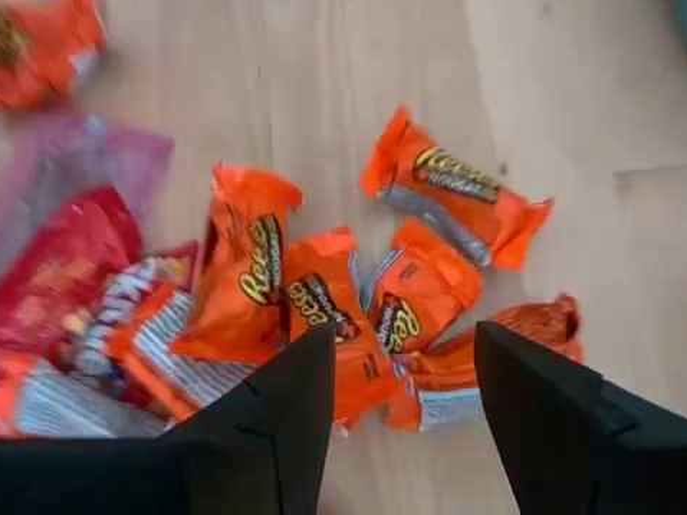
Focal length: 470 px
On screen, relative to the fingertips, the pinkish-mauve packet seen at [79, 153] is higher.
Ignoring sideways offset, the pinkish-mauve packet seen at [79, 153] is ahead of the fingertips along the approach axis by 10.0 cm.
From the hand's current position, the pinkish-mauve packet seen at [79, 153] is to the left.
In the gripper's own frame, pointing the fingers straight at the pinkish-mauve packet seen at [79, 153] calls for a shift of 12.9 cm left and 2.9 cm up.
